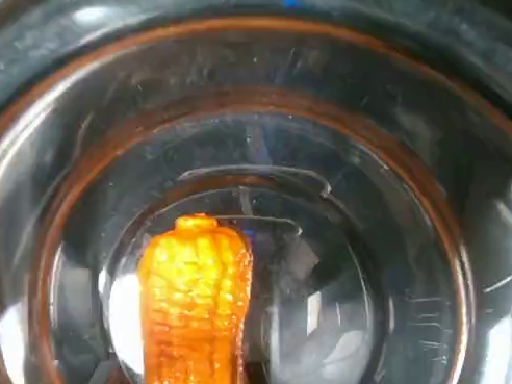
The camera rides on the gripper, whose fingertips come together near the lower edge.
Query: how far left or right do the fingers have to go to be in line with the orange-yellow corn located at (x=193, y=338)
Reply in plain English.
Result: In the left-right direction, the orange-yellow corn located at (x=193, y=338) is displaced from the claw by 0.4 cm right.
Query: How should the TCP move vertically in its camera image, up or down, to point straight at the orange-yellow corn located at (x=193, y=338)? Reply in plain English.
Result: To face the orange-yellow corn located at (x=193, y=338) head-on, the arm should shift in its camera frame up.
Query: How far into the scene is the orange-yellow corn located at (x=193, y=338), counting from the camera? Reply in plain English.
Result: The estimated depth of the orange-yellow corn located at (x=193, y=338) from the camera is 14.6 cm.
